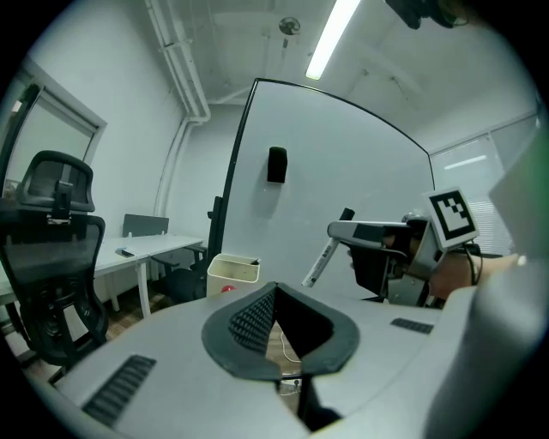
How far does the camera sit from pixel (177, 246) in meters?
~1.21 m
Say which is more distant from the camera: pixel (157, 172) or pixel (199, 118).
pixel (199, 118)
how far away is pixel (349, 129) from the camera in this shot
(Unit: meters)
~0.43 m
